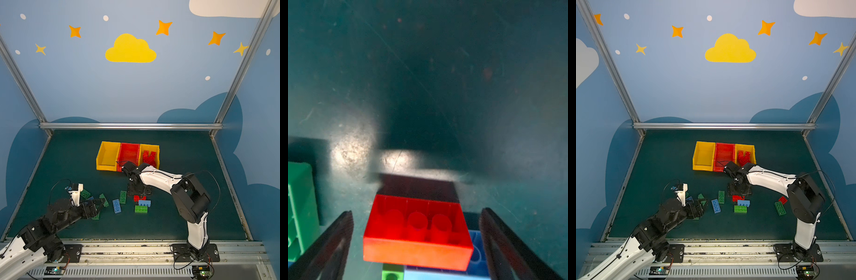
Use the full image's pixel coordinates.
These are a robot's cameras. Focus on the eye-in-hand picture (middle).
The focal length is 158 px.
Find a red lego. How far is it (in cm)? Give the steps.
Position in the image: (417, 232)
Edges: (366, 227), (470, 238)
Size in the image = √((470 - 366)² + (238 - 227)²) = 105 px
True size ≈ 6.3 cm
Depth = focal length × true size / size in the image = 158 × 6.3 / 105 = 9.5 cm
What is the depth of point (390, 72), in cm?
8.9
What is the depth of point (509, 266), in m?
0.072
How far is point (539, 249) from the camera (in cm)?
13.4
